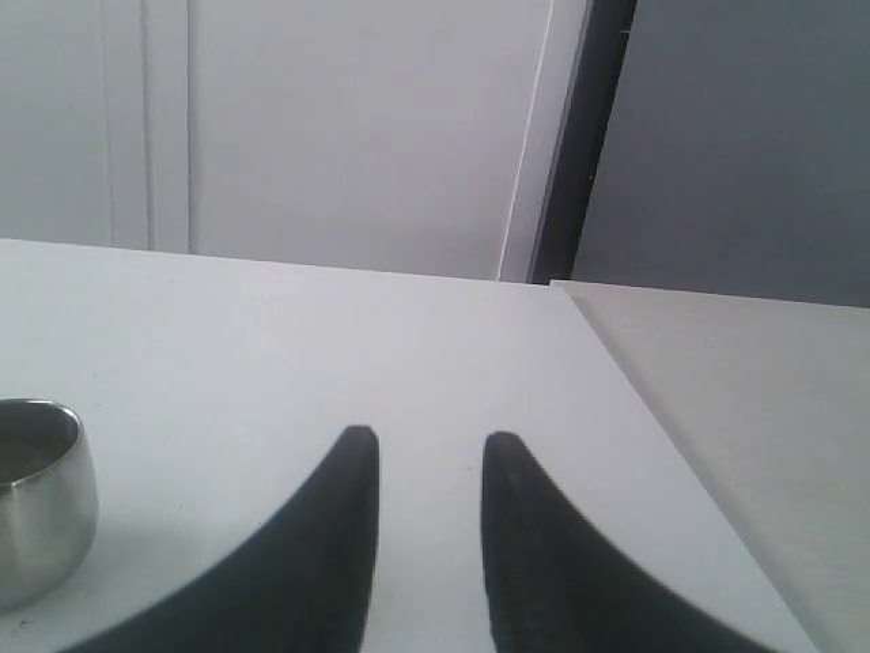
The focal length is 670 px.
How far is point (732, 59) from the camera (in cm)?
82.2
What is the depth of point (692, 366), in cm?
65.2
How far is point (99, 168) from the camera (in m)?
0.884
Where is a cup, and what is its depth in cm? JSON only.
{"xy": [41, 506], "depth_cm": 30.3}
